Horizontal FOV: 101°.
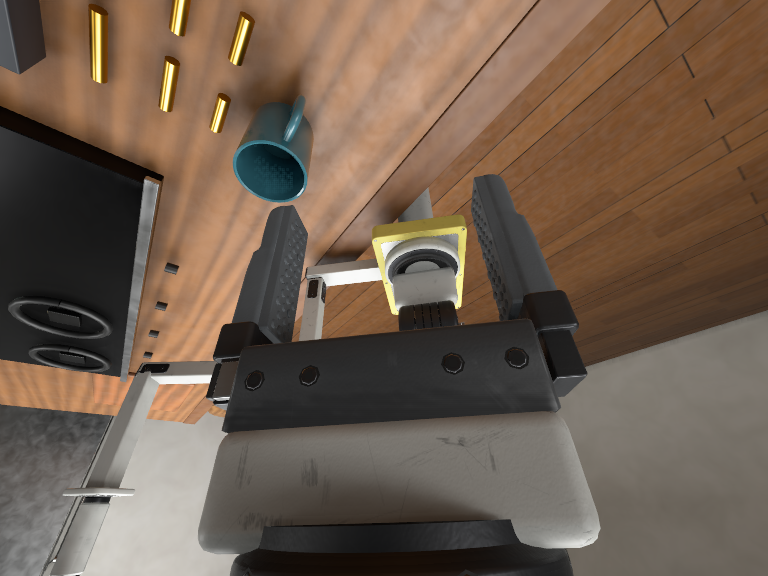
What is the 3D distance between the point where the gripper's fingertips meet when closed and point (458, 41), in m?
0.367

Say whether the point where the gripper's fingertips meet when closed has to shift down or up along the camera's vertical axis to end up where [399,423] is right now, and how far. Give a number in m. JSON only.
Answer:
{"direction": "down", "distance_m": 0.059}

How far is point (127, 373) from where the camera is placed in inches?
43.21

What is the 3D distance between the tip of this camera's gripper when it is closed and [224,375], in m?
0.082

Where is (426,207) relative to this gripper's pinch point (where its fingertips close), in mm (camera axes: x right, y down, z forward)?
(107, -170, 663)

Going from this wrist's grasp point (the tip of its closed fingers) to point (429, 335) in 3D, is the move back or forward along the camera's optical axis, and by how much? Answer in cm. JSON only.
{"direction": "back", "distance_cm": 5.6}

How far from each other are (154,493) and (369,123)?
4166mm

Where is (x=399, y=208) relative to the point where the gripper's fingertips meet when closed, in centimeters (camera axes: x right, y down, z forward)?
(2.8, -11.2, 44.3)

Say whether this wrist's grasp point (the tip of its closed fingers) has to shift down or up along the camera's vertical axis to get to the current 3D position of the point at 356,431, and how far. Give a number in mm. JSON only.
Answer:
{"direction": "down", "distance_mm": 60}

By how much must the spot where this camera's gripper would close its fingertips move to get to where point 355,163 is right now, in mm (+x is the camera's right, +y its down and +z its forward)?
(-45, -165, 372)

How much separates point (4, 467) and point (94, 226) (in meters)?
2.679

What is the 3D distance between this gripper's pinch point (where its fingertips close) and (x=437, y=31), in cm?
36.0

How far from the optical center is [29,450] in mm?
2077

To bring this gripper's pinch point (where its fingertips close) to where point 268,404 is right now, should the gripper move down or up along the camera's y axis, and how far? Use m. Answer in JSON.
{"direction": "down", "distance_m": 0.057}

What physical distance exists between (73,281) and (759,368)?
456.8cm

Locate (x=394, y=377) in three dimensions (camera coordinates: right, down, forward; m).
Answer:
(0.002, 0.019, 0.066)

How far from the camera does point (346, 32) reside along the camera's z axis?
0.361m

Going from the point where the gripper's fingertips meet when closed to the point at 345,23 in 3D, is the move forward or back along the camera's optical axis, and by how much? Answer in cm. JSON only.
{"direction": "forward", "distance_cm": 22.8}

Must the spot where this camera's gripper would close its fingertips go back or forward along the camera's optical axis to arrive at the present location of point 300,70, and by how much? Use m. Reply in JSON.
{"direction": "forward", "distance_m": 0.265}

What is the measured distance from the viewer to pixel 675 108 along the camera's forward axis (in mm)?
1362
